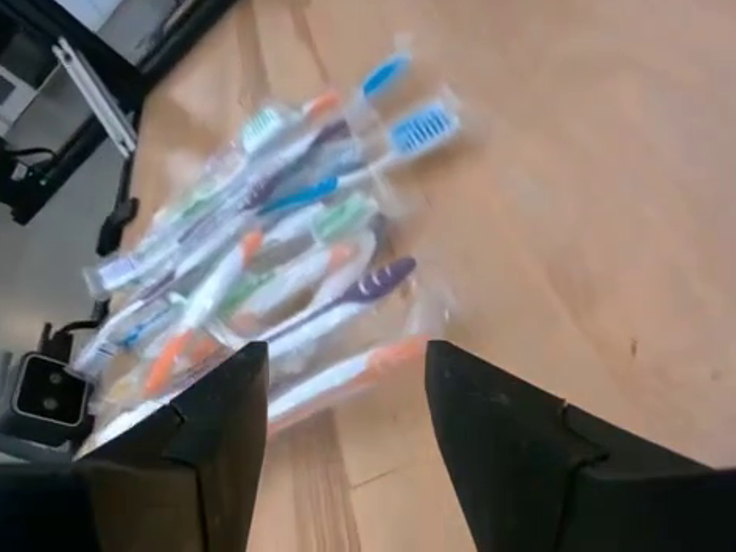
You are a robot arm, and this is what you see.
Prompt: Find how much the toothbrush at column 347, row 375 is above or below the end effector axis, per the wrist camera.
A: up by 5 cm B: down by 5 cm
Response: B

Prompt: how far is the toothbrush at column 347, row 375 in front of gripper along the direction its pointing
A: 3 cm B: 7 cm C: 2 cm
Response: B

